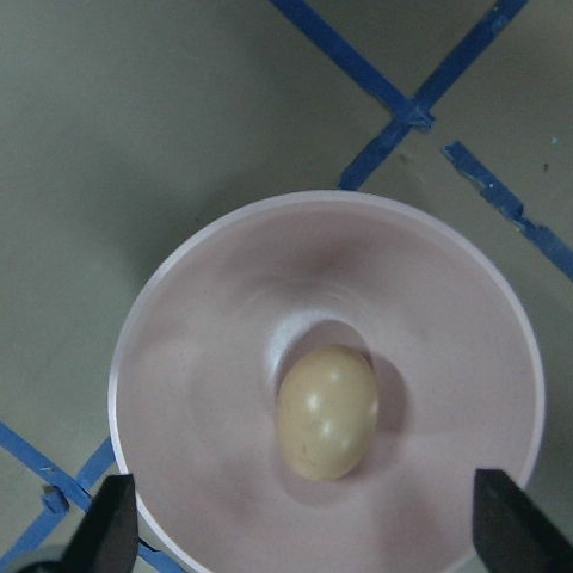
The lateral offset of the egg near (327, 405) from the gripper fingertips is 1.5 cm right.
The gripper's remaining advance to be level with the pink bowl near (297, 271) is 8.2 cm.
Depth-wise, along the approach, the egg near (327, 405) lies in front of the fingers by 6.0 cm.
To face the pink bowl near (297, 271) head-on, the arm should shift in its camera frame up.
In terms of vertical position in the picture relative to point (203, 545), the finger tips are further up.
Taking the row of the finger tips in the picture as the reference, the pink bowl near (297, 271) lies above it.
